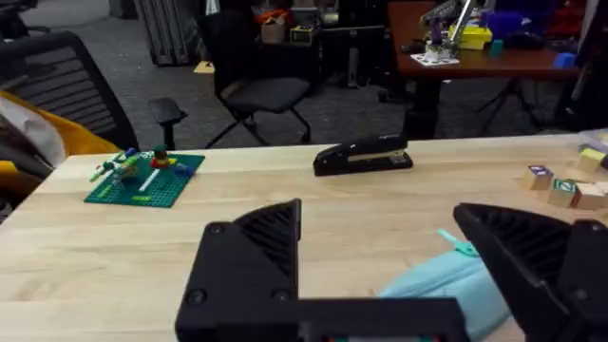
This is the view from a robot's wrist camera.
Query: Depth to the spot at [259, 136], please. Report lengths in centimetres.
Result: 226.0 cm
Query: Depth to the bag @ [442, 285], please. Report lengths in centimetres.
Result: 35.5 cm
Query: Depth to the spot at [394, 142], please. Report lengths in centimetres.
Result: 63.0 cm
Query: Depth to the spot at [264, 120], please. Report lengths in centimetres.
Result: 241.2 cm
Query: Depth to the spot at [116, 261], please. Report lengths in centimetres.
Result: 47.0 cm
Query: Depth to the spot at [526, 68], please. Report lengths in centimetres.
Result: 129.0 cm
